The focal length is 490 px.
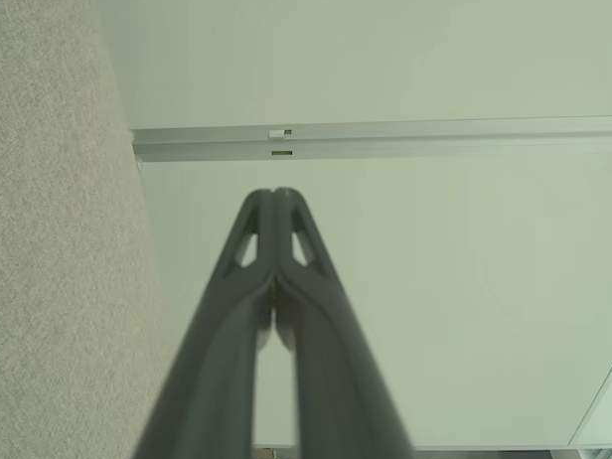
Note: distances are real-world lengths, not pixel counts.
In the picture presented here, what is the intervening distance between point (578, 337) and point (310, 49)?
808 mm

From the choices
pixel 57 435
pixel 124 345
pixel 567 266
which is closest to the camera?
pixel 57 435

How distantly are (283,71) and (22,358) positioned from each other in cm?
54.0

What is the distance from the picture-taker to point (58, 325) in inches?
10.29

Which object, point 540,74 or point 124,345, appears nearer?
point 124,345

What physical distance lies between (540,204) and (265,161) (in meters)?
0.452

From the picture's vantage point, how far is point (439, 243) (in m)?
0.892

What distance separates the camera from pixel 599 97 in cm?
68.9

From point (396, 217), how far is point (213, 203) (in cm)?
31.8

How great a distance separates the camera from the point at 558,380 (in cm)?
113.2

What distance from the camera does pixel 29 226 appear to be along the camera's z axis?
231 mm

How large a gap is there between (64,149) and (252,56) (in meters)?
0.445

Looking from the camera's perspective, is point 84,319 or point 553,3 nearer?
point 84,319

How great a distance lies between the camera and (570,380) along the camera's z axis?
1.130 m

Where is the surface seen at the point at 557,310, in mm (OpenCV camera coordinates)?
(480, 153, 994)

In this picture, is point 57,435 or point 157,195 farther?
point 157,195

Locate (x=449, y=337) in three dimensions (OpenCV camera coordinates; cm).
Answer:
(29.2, 21.8, 105.3)

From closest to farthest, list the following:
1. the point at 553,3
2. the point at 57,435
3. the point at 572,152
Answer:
the point at 57,435 < the point at 553,3 < the point at 572,152

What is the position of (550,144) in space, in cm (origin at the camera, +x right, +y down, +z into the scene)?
(35.9, -12.6, 74.0)

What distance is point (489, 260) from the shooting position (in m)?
0.914

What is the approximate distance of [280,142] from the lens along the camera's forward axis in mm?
757

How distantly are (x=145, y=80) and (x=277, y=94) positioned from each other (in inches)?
7.79

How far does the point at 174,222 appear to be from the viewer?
87.8cm
